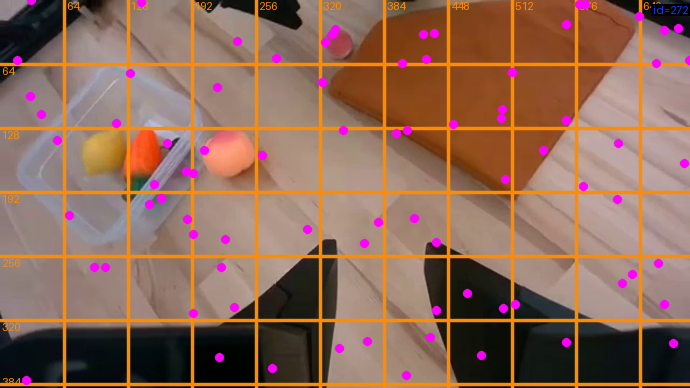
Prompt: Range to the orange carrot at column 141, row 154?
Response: 14.9 inches

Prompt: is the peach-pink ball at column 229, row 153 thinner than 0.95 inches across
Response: No

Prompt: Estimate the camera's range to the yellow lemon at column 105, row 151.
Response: 15.8 inches

